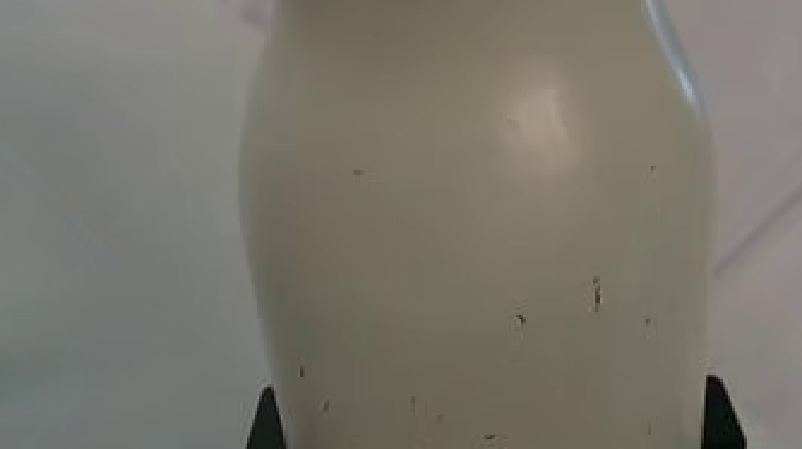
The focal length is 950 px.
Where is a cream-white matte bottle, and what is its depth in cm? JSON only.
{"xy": [479, 150], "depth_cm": 11.1}
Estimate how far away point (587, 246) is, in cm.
11.6
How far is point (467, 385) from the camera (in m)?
0.122
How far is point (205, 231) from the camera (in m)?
0.388
